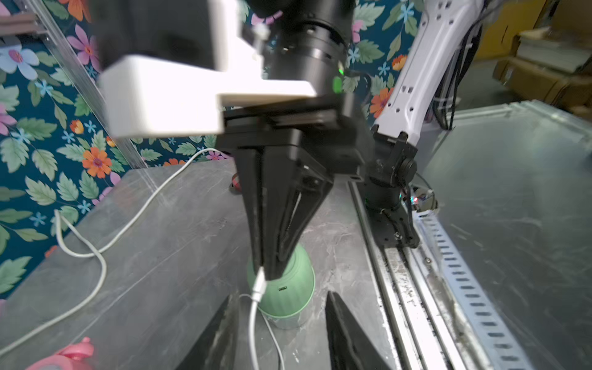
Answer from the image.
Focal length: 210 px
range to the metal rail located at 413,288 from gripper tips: 31 centimeters
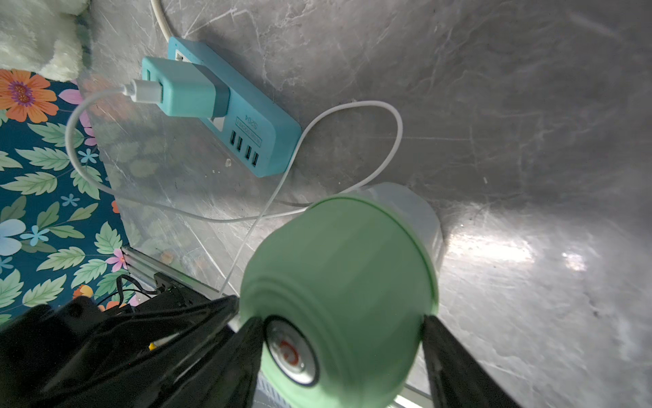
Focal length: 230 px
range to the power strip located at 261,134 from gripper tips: 15 centimeters
